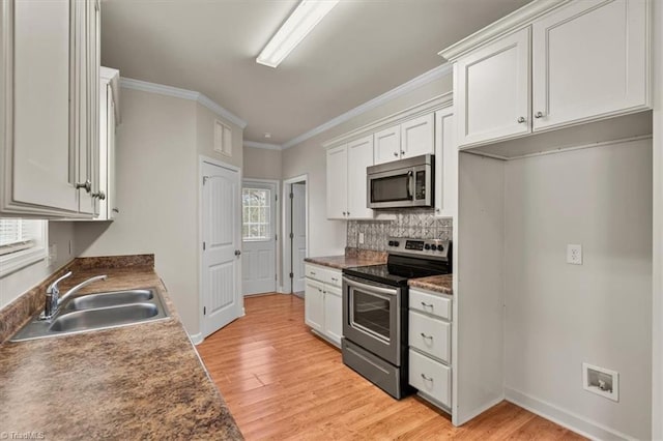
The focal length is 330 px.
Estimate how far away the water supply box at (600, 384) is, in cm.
192.1
